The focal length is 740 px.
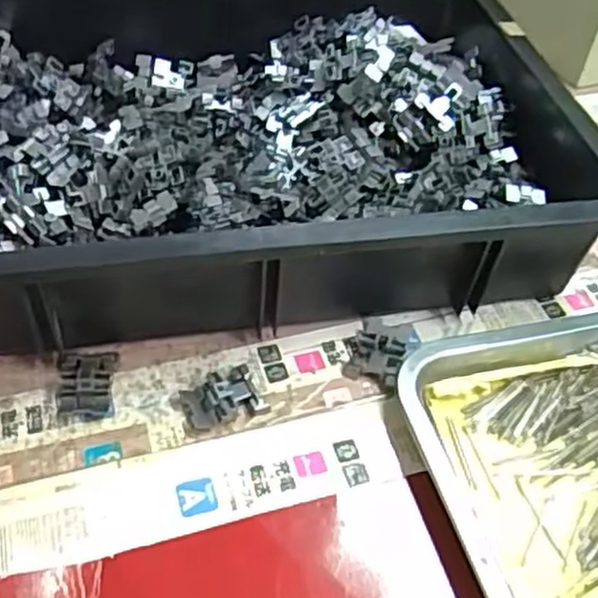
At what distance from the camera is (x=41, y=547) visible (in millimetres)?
361

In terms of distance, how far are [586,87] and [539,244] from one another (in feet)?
0.89

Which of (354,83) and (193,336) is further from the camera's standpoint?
(354,83)

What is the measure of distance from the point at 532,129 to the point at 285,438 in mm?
298

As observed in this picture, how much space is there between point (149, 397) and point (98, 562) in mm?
100

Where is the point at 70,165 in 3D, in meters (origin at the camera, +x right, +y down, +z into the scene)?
(-0.149, -0.087, 0.473)

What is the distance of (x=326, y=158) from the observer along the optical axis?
51.8cm

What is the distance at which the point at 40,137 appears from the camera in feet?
1.55

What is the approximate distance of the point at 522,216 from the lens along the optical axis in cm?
41.6

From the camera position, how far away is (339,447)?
41.1 centimetres

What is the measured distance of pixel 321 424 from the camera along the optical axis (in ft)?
1.38

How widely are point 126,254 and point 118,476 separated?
0.12m

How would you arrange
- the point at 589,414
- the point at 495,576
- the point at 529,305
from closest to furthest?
the point at 495,576 → the point at 589,414 → the point at 529,305

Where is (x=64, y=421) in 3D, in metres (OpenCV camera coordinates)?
(-0.131, 0.068, 0.409)

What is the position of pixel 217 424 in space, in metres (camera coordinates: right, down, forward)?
(-0.046, 0.070, 0.414)

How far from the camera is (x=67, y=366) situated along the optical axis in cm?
42.7

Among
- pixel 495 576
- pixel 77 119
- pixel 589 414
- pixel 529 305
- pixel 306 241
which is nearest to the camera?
pixel 495 576

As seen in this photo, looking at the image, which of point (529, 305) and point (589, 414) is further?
point (529, 305)

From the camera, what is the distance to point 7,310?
0.38 meters

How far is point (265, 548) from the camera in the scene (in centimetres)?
36.4

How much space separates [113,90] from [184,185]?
17.3 centimetres

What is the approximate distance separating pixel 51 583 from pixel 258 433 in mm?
130

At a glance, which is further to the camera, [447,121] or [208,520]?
[447,121]
